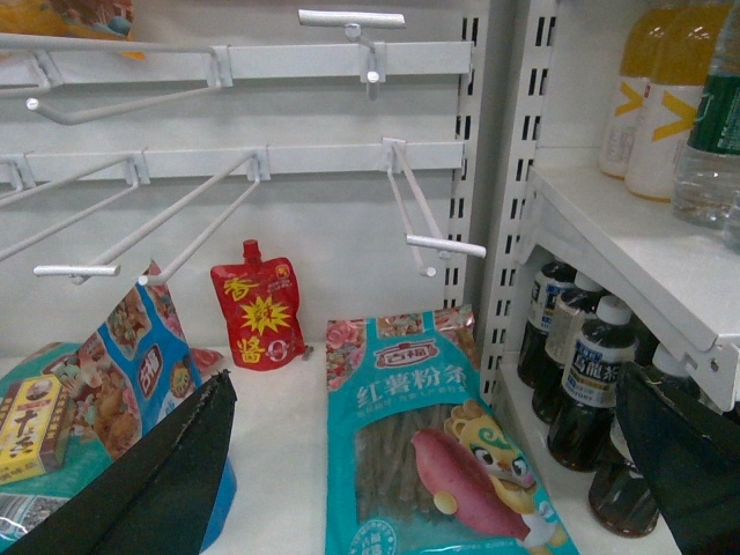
Operator: Give me the range from the camera to the spot at (x=534, y=448). Use centimetres.
Robot: Somewhere near 55.6 cm.
Operator: Along the viewing direction, how far away is the spot at (x=465, y=468) in centimetres?
Robot: 41.3 cm or so.
Operator: Give me the depth of the spot at (x=618, y=171). Use centimetres.
Robot: 50.0 cm or so.
Operator: Please tell me whether the spot at (x=81, y=497) or the spot at (x=250, y=505) is farther from the camera.
Robot: That would be the spot at (x=250, y=505).
